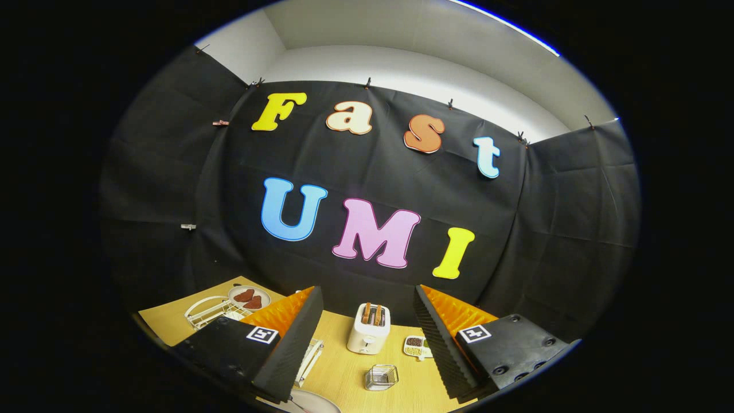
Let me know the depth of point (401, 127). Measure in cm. 85.4 cm
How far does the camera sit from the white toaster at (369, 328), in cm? 49.7 cm
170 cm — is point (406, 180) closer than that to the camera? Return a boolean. true
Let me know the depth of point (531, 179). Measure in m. 0.835 m
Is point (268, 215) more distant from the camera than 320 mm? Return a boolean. true
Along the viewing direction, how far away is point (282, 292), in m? 0.809 m
